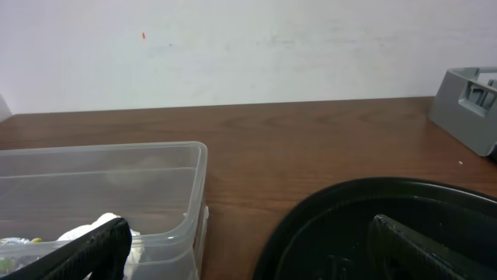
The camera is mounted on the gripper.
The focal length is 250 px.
How far does the white wall at [248, 47] lie from the point of view of this shot, in m? Reply in plain English.
The z-distance from the camera to the white wall at [248, 47] is 0.552 m.
I want to know how far pixel [316, 258] is from the camera. Answer in m. Reply in plain English.
The distance between the lens and pixel [316, 258] is 0.263 m.
Camera-to-pixel [360, 185] range, in m? Reply in plain English.
Looking through the camera, pixel [360, 185] is about 0.342 m away.
How far is pixel [187, 175] from where the picture was taken, in m? Reply in plain English.
The depth of pixel [187, 175] is 0.302 m.
